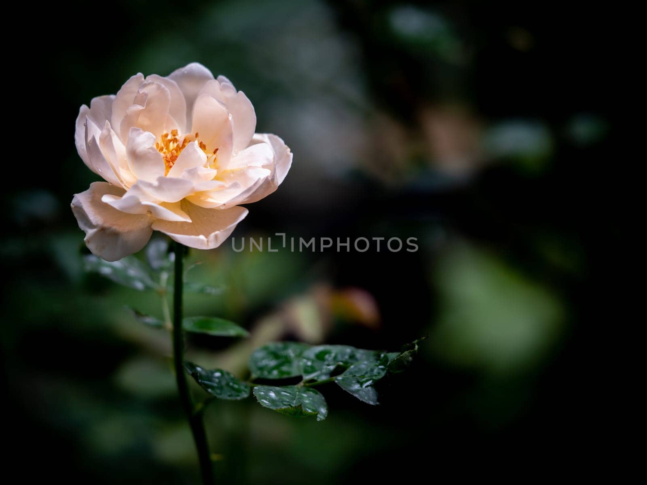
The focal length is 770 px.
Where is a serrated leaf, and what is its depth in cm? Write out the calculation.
Position in the image: (330, 359)
Opposite edges: (301, 367), (373, 351)
Size in pixels = sqrt((373 - 301)^2 + (367 - 351)^2) = 74 px
Physical size ≈ 2.9 cm
Distance = focal length * physical size / size in pixels = 770 * 2.9 / 74 = 30.2 cm
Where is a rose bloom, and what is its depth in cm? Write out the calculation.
Position in the image: (173, 161)
Opposite edges: (72, 202), (278, 136)
Size in pixels = sqrt((278 - 72)^2 + (202 - 136)^2) = 216 px
Physical size ≈ 7.9 cm
Distance = focal length * physical size / size in pixels = 770 * 7.9 / 216 = 28.2 cm
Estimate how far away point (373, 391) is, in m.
0.27
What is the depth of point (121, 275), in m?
0.33
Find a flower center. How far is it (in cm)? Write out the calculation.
Position in the image: (178, 146)
Opposite edges: (155, 147), (216, 148)
Size in pixels = sqrt((216 - 155)^2 + (148 - 147)^2) = 61 px
Physical size ≈ 2.4 cm
Distance = focal length * physical size / size in pixels = 770 * 2.4 / 61 = 30.3 cm
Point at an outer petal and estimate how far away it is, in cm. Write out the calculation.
Position in the image: (202, 226)
Opposite edges: (155, 229), (246, 215)
Size in pixels = sqrt((246 - 155)^2 + (229 - 215)^2) = 92 px
Physical size ≈ 3.4 cm
Distance = focal length * physical size / size in pixels = 770 * 3.4 / 92 = 28.5 cm
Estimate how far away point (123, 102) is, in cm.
28.4
